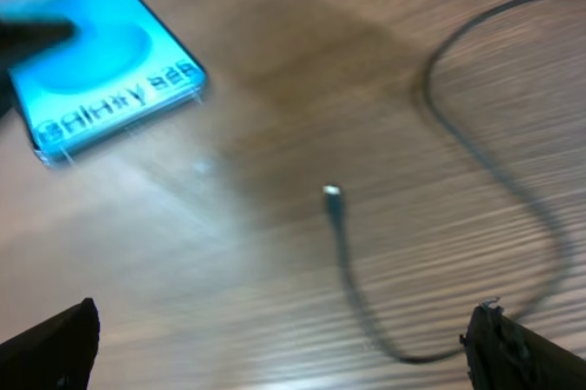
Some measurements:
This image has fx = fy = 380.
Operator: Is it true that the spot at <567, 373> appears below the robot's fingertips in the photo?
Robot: Yes.
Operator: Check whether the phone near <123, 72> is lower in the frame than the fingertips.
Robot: No.
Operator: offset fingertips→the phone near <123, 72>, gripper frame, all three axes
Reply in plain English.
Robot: It's 3 in to the left, 2 in up and 4 in forward.
